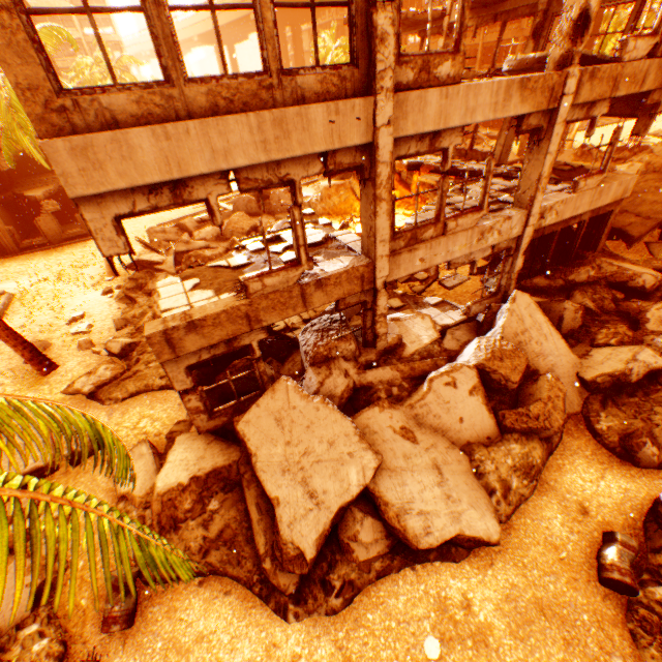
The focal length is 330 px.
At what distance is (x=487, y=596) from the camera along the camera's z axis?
559 cm

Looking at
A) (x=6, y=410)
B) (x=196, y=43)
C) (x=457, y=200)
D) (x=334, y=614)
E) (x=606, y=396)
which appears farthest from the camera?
(x=196, y=43)

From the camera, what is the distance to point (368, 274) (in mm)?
7523

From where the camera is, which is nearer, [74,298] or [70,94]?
[70,94]

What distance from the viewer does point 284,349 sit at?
34.0 ft

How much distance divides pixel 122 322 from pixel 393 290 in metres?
10.5

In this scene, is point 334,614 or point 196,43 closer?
point 334,614

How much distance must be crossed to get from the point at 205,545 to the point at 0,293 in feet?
58.8

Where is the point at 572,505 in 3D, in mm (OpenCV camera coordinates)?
(5088, 3672, 6973)

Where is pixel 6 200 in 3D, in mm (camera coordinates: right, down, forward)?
(-22043, -8895, 22500)

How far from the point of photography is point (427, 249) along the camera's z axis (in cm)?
800

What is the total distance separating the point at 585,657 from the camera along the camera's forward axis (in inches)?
203

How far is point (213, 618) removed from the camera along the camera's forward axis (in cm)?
620

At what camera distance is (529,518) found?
6.75 meters

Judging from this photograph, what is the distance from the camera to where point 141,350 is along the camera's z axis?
11.6 meters

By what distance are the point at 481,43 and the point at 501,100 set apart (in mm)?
42381

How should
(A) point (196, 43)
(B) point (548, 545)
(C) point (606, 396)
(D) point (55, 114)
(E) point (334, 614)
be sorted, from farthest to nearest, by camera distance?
(A) point (196, 43), (C) point (606, 396), (B) point (548, 545), (E) point (334, 614), (D) point (55, 114)

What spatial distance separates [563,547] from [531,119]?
29.7 feet

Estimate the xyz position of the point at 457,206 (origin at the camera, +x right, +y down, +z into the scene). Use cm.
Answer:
(380, -374, 992)

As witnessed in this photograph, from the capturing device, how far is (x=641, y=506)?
21.7 feet

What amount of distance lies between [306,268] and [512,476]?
620 centimetres

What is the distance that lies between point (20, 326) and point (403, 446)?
16861 mm
